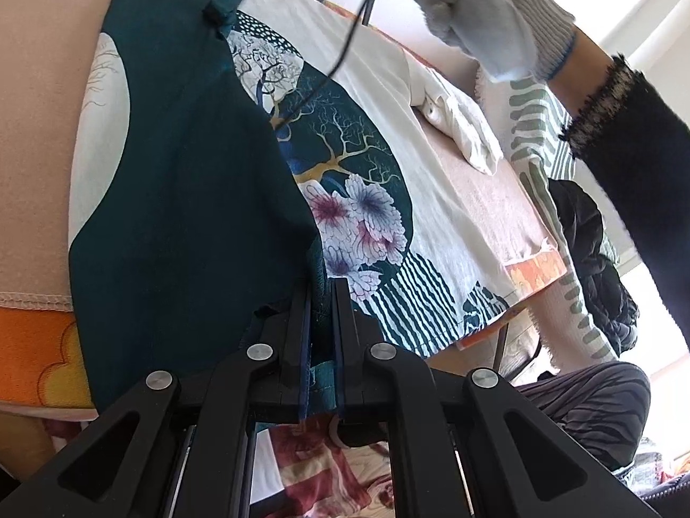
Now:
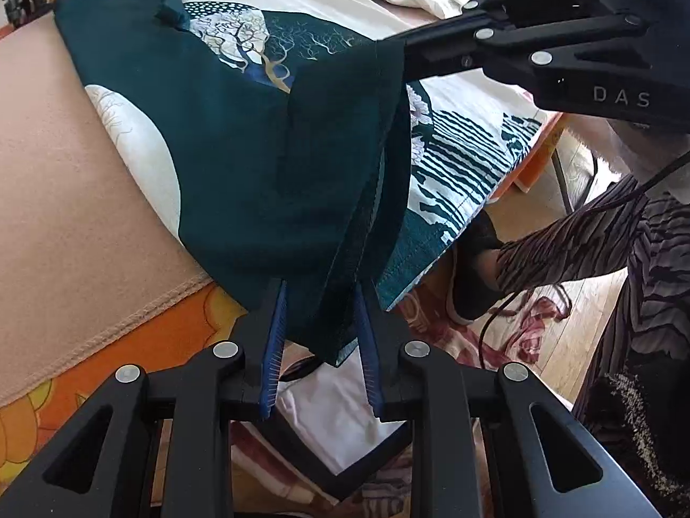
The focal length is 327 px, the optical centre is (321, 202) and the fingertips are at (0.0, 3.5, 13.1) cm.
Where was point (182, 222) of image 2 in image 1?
[78, 236]
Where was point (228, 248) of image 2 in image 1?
[96, 293]
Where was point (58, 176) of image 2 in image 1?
[19, 101]
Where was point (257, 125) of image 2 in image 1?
[211, 182]
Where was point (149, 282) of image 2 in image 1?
[27, 272]
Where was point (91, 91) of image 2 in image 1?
[102, 40]
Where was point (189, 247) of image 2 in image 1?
[70, 265]
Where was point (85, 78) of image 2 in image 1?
[107, 24]
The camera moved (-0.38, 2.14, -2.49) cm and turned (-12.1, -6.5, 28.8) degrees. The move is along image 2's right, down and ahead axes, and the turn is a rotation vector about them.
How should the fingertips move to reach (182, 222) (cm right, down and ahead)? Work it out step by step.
Match in image 1: (78, 236)
Lens distortion: too large to triangulate
Estimated depth: about 15.1 cm
Right of the camera: about -6.9 cm
Down from the camera: about 1.0 cm
From the fingertips = (right, down, depth) - fingertips = (-6.9, 1.0, 15.1) - (0.0, 3.5, 13.1) = (-6.9, -2.5, 2.0) cm
Between the fingers? no
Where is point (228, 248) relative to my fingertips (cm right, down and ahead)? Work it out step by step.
Match in image 1: (96, 293)
Lens distortion: too large to triangulate
Estimated depth: about 14.3 cm
Right of the camera: about -4.2 cm
Down from the camera: about 2.1 cm
From the fingertips = (right, down, depth) - fingertips = (-4.2, 2.1, 14.3) - (0.0, 3.5, 13.1) = (-4.2, -1.4, 1.2) cm
Between the fingers? no
